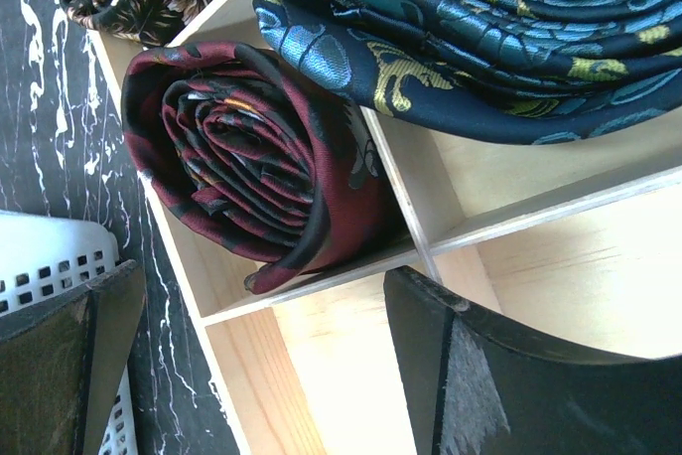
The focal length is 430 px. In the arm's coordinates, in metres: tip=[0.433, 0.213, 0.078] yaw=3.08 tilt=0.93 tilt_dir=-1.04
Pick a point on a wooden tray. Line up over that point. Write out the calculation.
Wooden tray: pixel (551, 235)
Spot straight below the gripper: (262, 271)
Error right in the picture ≈ 0.081 m
Error up in the picture ≈ 0.012 m
Picture right, in the arm's axes = (cos(yaw), sin(yaw)) = (cos(3.08), sin(3.08)) = (-0.998, 0.062)
Picture up, in the arm's axes = (-sin(yaw), cos(yaw)) = (-0.062, -0.998)
Move = error right · picture right + error up · picture up = 0.081 · (-0.998, 0.062) + 0.012 · (-0.062, -0.998) = (-0.082, -0.007) m
Goal = tip + move = (0.433, 0.213) + (-0.082, -0.007) = (0.351, 0.206) m
Length of the move = √((-0.082)² + (-0.007)²) = 0.082 m
Lined up already (within 0.02 m)? 0.082 ≥ 0.02, so no
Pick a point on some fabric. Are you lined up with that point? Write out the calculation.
Fabric: pixel (253, 146)
Spot straight below the gripper: (262, 271)
Error right in the picture ≈ 0.003 m
Error up in the picture ≈ 0.042 m
Picture right, in the arm's axes = (cos(yaw), sin(yaw)) = (cos(3.08), sin(3.08)) = (-0.998, 0.062)
Picture up, in the arm's axes = (-sin(yaw), cos(yaw)) = (-0.062, -0.998)
Move = error right · picture right + error up · picture up = 0.003 · (-0.998, 0.062) + 0.042 · (-0.062, -0.998) = (-0.006, -0.042) m
Goal = tip + move = (0.433, 0.213) + (-0.006, -0.042) = (0.427, 0.171) m
Length of the move = √((-0.006)² + (-0.042)²) = 0.042 m
Lined up (within 0.02 m)? 0.042 ≥ 0.02, so no
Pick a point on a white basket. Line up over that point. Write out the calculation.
White basket: pixel (25, 255)
Spot straight below the gripper: (262, 271)
Error right in the picture ≈ -0.159 m
Error up in the picture ≈ -0.014 m (as if seen from straight overhead; perspective puts the point's pixel above the landing spot)
Picture right, in the arm's axes = (cos(yaw), sin(yaw)) = (cos(3.08), sin(3.08)) = (-0.998, 0.062)
Picture up, in the arm's axes = (-sin(yaw), cos(yaw)) = (-0.062, -0.998)
Move = error right · picture right + error up · picture up = -0.159 · (-0.998, 0.062) + (-0.014) · (-0.062, -0.998) = (0.160, 0.004) m
Goal = tip + move = (0.433, 0.213) + (0.160, 0.004) = (0.593, 0.217) m
Length of the move = √(0.160² + 0.004²) = 0.160 m
Lined up already (within 0.02 m)? 0.160 ≥ 0.02, so no
